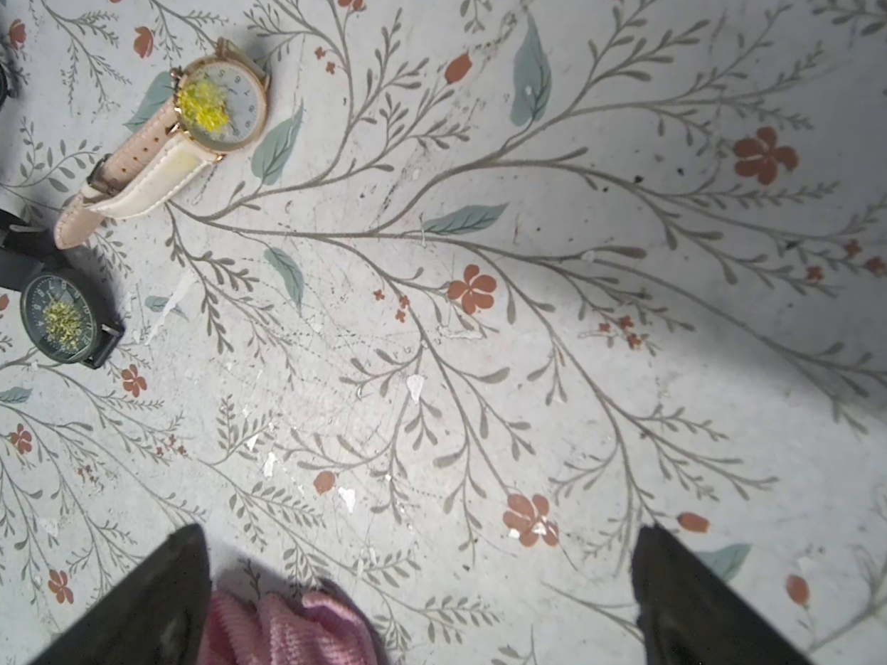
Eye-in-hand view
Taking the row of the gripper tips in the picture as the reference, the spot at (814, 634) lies below it.
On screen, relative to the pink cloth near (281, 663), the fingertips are higher.
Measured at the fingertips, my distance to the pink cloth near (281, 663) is 0.128 metres.
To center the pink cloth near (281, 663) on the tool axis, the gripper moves 0.055 metres left and 0.109 metres down.
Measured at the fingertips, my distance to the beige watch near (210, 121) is 0.149 metres.
